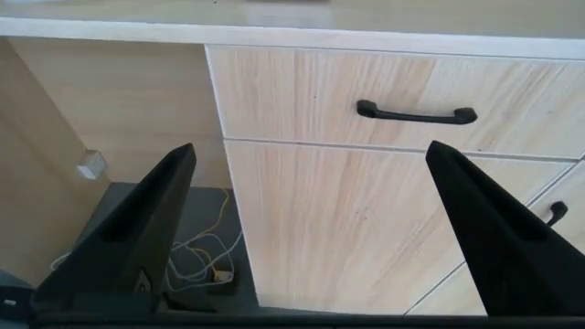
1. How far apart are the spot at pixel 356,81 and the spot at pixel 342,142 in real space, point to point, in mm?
101 millimeters.
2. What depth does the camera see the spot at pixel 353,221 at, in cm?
60.6 centimeters.
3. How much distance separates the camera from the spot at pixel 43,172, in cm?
101.7 centimeters.
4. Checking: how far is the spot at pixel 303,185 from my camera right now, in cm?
49.8 centimeters.
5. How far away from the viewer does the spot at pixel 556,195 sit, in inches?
20.8 inches.
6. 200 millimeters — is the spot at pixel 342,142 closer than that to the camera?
No.
